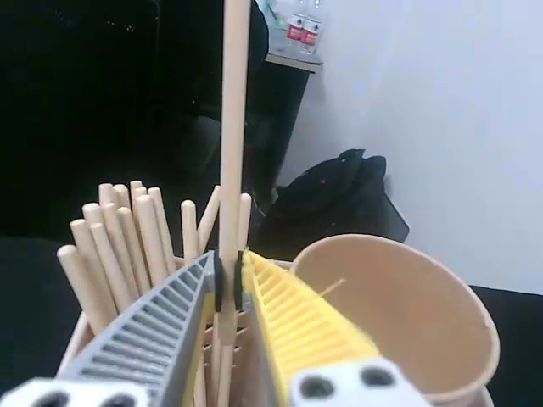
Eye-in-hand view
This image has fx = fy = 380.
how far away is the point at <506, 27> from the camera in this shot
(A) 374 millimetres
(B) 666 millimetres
B

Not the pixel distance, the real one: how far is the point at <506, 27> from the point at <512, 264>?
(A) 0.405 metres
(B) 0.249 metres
A

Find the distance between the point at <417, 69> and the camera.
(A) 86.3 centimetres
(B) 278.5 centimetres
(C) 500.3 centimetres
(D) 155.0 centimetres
A

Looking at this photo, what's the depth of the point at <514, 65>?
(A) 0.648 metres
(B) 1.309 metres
A

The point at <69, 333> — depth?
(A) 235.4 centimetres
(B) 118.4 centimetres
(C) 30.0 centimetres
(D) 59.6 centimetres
C

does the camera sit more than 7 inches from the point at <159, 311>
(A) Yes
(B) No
B

